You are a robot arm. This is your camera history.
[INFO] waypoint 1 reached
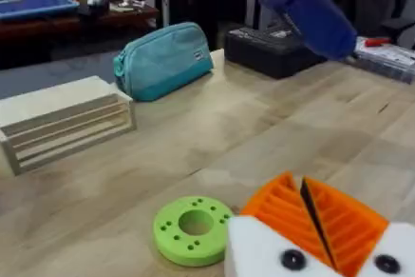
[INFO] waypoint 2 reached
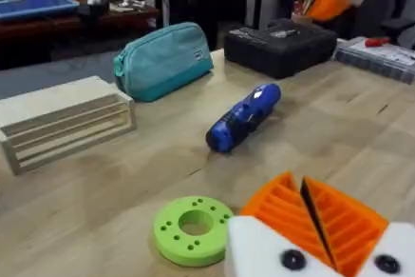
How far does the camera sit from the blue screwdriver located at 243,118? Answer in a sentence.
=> In camera coordinates, the blue screwdriver located at 243,118 has a depth of 51.7 centimetres.
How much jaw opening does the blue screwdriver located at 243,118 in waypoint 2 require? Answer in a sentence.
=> For the blue screwdriver located at 243,118 in waypoint 2, the width is 5.0 centimetres.
